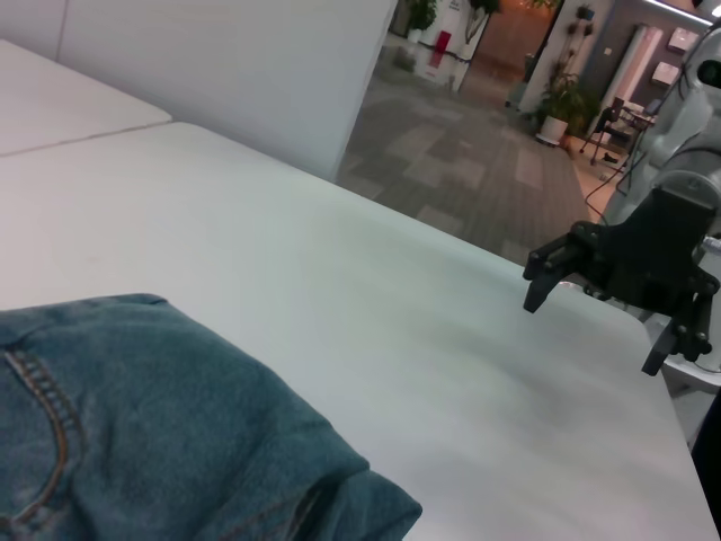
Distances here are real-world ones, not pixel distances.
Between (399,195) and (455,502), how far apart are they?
300.0 centimetres

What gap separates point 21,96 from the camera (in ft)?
2.34

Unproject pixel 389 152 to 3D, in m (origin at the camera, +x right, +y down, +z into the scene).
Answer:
(0.208, -0.712, 3.997)

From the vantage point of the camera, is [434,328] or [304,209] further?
[304,209]

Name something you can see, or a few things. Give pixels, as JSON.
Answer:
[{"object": "shorts", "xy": [136, 428]}]

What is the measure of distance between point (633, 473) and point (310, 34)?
590 millimetres

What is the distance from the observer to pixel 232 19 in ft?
2.71

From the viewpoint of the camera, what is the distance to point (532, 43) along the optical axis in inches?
254.30

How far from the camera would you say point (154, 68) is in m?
0.87

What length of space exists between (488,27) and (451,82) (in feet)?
1.95

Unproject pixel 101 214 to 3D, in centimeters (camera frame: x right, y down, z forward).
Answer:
(-19.4, -4.6, 53.2)

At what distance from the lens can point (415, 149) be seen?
4278 mm

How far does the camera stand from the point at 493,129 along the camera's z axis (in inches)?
232.18

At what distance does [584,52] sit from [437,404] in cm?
658.7

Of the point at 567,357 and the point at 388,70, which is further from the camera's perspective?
the point at 388,70

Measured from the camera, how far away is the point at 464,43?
254.33 inches

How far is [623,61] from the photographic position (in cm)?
625.8

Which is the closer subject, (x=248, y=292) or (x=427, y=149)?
(x=248, y=292)
